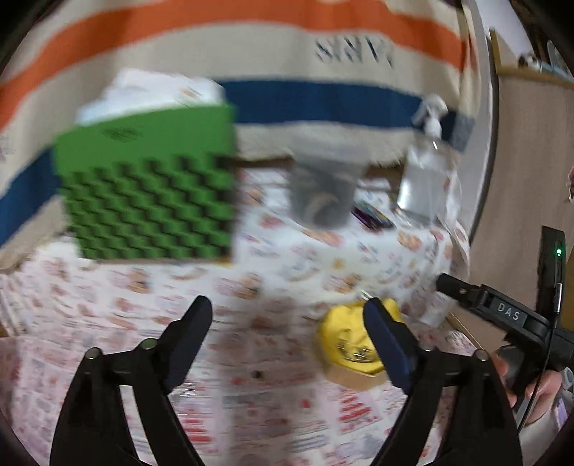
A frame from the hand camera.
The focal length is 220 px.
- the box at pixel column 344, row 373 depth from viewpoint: 8.0 inches
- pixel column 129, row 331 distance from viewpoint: 9.4 inches
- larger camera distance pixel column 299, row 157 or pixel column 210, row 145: pixel column 299, row 157
